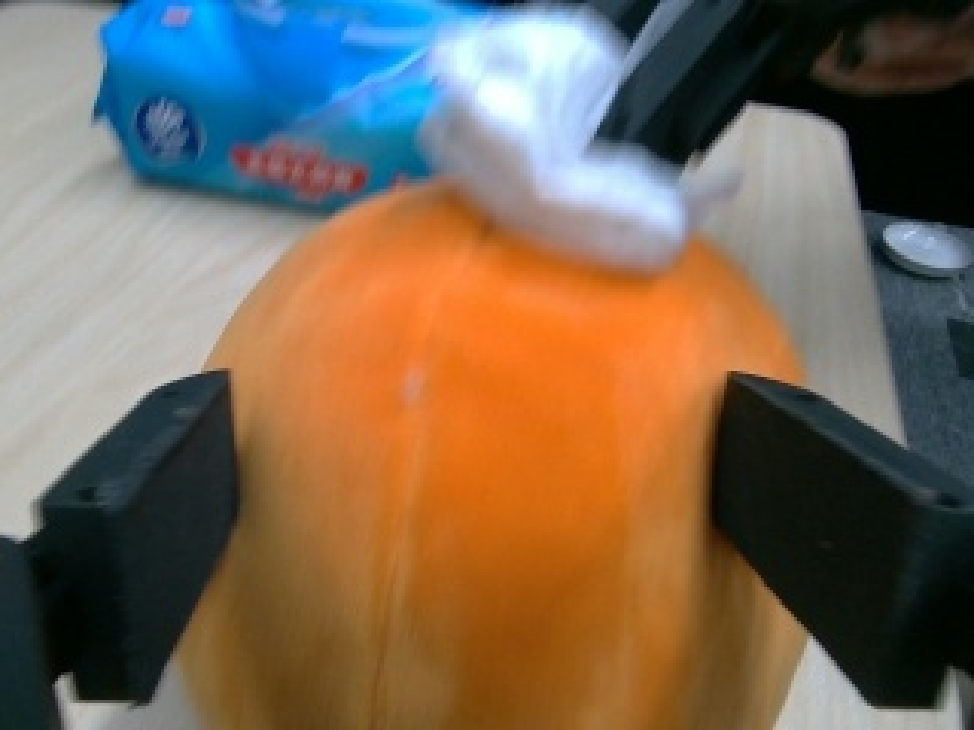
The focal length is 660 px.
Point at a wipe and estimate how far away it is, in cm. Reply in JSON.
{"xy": [531, 68], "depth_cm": 9.8}
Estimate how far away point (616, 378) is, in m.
0.084
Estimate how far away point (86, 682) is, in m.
0.065
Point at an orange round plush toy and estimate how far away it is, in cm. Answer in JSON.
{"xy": [482, 576], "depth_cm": 7.5}
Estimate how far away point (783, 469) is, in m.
0.078
